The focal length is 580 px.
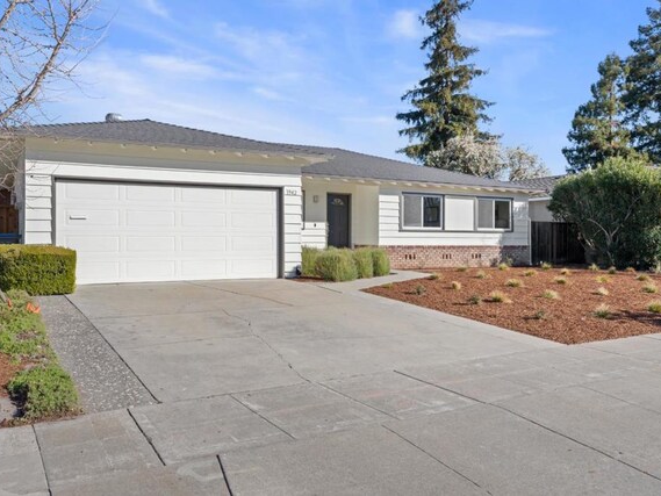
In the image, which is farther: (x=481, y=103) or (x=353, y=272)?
(x=481, y=103)

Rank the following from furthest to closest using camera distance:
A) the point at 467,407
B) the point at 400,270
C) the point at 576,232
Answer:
1. the point at 576,232
2. the point at 400,270
3. the point at 467,407

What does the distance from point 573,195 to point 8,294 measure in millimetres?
17374

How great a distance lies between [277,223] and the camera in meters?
14.2

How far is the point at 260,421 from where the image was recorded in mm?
4810

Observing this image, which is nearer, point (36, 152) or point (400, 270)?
point (36, 152)

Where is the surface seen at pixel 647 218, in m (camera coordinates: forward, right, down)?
(18.80, 10.16, -0.93)

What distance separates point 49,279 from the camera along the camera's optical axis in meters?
10.5

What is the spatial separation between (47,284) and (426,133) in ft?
101

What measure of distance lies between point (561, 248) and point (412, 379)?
717 inches

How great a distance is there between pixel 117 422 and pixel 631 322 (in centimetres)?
838

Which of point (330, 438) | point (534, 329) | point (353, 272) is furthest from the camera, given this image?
point (353, 272)

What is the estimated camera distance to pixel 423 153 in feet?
125

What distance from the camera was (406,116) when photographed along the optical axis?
126ft

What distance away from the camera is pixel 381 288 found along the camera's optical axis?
12779mm

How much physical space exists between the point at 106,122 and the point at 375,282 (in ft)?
25.8

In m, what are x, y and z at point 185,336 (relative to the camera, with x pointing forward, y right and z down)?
(7.80, -1.95, 1.18)

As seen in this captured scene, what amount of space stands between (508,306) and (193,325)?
18.9 feet

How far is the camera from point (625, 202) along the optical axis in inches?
752

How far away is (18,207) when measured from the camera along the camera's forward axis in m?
13.9

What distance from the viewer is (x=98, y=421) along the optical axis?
185 inches

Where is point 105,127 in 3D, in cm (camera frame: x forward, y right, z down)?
(1349, -523, -281)

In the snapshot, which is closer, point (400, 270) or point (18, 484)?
point (18, 484)
